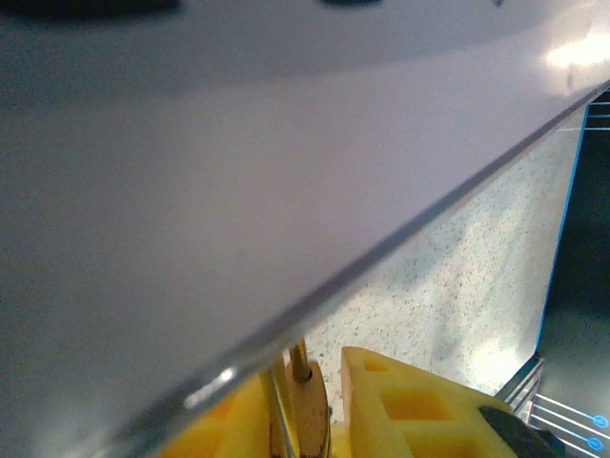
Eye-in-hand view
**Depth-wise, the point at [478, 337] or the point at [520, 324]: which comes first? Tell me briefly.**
Going with the point at [478, 337].

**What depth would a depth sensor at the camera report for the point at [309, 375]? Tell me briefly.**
Roughly 9.2 centimetres.

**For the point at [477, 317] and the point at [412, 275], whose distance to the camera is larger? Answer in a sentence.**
The point at [477, 317] sits farther back.

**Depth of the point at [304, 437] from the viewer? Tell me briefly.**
8.1 centimetres.

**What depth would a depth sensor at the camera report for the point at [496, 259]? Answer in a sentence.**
The point at [496, 259] sits about 32.9 centimetres away.

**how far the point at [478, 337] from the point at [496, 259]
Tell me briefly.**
About 7.3 centimetres, straight-line.

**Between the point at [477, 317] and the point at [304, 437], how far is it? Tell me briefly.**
Approximately 28.6 centimetres.

